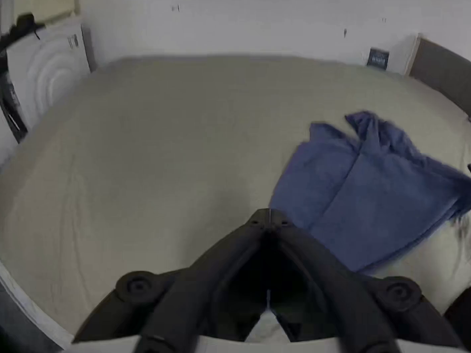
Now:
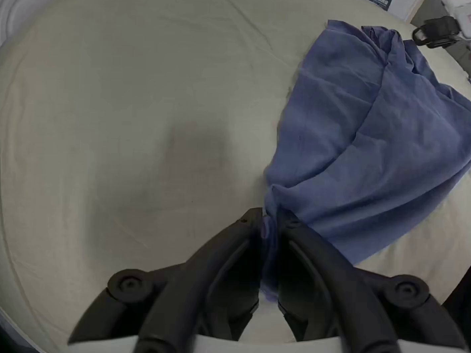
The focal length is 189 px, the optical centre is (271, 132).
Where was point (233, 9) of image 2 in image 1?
[239, 126]
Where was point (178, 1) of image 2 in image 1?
[198, 118]
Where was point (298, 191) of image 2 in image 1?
hidden
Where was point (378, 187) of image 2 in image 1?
hidden
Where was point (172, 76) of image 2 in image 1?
[201, 194]
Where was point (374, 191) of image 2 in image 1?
hidden
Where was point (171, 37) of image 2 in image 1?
[197, 160]
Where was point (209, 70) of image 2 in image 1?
[223, 189]
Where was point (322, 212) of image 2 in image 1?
hidden
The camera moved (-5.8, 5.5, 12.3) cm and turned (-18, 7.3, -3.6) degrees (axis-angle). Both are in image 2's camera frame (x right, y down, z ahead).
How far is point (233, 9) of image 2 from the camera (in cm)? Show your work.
Same point in image 1: (239, 126)
Lens distortion: too large to triangulate
Depth by eye ~ 26.7 cm
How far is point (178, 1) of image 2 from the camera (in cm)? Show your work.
Same point in image 1: (198, 118)
Lens distortion: too large to triangulate
Depth by eye ~ 25.4 cm
